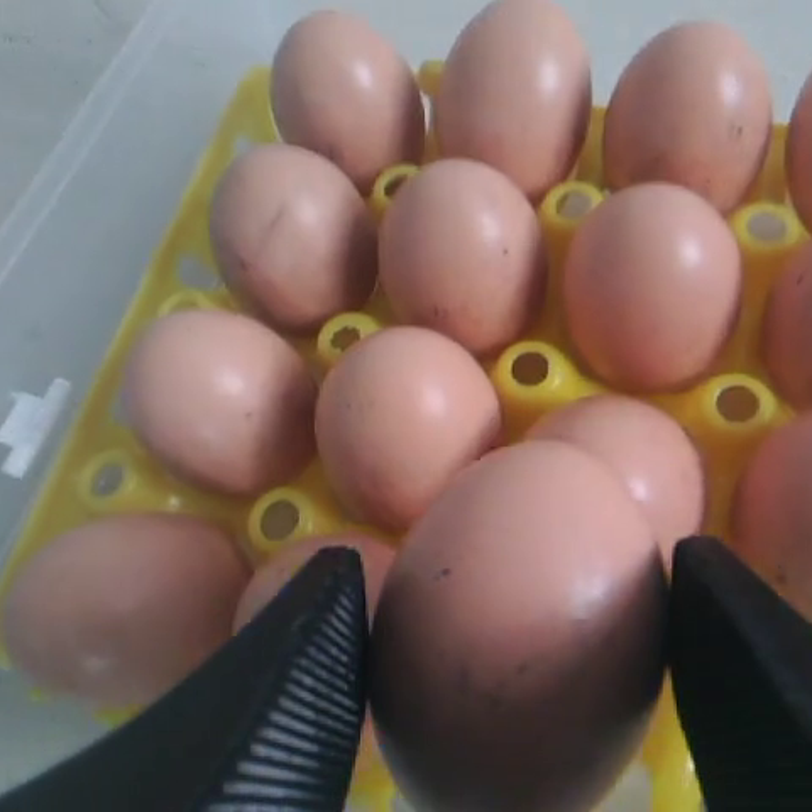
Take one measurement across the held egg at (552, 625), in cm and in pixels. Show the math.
Real size ≈ 3.8 cm
Edge pixels: (374, 625), (665, 625)
Size in pixels = 665 − 374 = 291 px
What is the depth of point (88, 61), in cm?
33.9
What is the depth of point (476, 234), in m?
0.19
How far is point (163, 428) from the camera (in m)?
0.18
